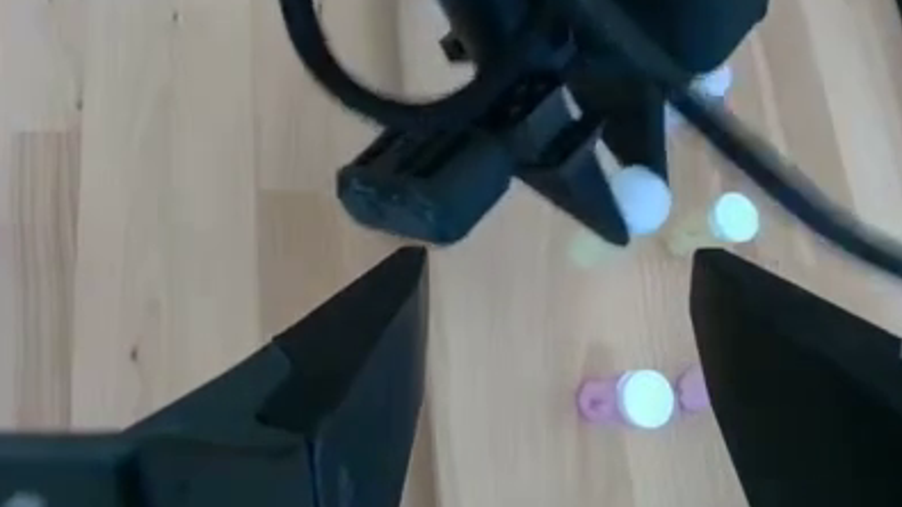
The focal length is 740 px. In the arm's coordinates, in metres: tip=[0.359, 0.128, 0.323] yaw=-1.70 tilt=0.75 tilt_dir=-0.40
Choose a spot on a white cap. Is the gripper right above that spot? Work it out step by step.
White cap: pixel (647, 391)
Spot straight below the gripper: (364, 392)
Offset right in the image ≈ 0.123 m
Offset up in the image ≈ -0.003 m
Image right, in the arm's axes = (cos(yaw), sin(yaw)) = (cos(-1.70), sin(-1.70)) = (-0.129, -0.992)
Image up, in the arm's axes = (-sin(yaw), cos(yaw)) = (0.992, -0.129)
Move = offset right · image right + offset up · image up = 0.123 · (-0.129, -0.992) + (-0.003) · (0.992, -0.129) = (-0.019, -0.122) m
Target = tip + move = (0.359, 0.128) + (-0.019, -0.122) = (0.340, 0.006) m
Distance to move = √((-0.019)² + (-0.122)²) = 0.123 m
Lined up (within 0.02 m)? 0.123 ≥ 0.02, so no
